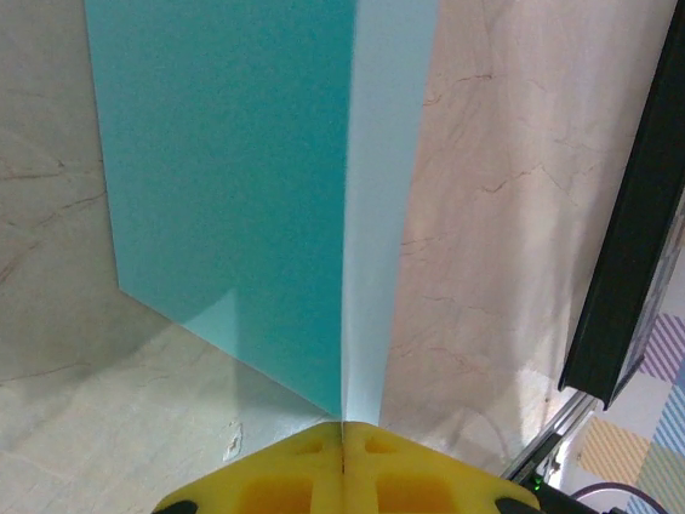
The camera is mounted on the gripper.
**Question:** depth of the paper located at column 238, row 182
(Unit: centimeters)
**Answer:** 7 centimeters

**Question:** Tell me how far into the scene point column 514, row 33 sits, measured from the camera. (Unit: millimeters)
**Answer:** 191 millimeters

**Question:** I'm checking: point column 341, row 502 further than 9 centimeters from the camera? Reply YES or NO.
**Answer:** NO

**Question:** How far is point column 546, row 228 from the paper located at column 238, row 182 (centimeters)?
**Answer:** 26 centimeters

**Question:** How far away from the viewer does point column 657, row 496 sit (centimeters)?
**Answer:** 63 centimeters

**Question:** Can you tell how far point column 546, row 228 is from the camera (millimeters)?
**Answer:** 288 millimeters

